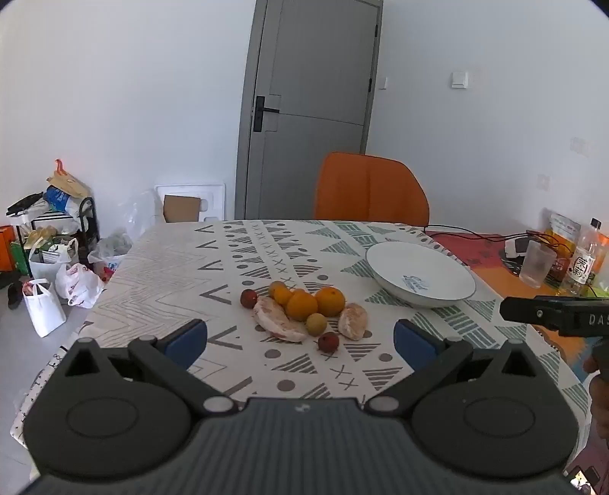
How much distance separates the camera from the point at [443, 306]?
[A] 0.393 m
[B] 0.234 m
[A] 0.393 m
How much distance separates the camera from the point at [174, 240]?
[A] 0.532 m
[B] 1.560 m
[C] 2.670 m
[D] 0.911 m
[A] 0.532 m
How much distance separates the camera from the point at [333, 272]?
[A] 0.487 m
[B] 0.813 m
[A] 0.487 m
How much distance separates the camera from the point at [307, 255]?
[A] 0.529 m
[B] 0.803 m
[A] 0.529 m
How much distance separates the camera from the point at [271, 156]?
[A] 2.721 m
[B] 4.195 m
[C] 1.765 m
[C] 1.765 m
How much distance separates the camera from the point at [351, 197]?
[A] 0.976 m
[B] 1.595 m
[A] 0.976 m
